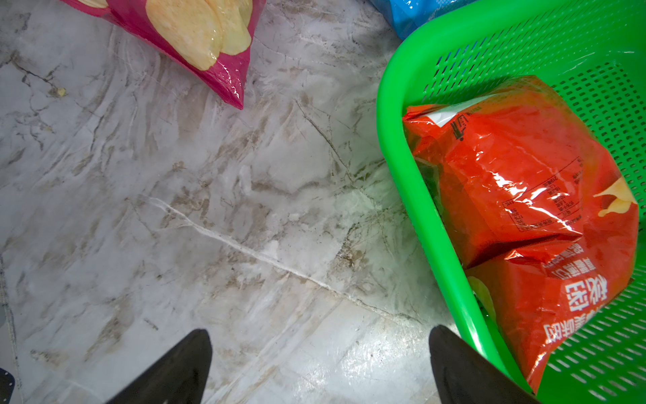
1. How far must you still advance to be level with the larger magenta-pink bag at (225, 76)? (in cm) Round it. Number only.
17
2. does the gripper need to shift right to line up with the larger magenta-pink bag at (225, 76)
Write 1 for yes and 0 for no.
0
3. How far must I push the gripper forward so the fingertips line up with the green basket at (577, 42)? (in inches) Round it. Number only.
7
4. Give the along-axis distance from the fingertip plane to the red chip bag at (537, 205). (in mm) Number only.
65
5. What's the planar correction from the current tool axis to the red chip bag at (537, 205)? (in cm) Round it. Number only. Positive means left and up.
(-14, 3)
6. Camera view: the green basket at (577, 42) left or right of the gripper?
right
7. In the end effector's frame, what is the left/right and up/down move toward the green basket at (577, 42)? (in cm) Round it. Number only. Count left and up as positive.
(-24, 12)
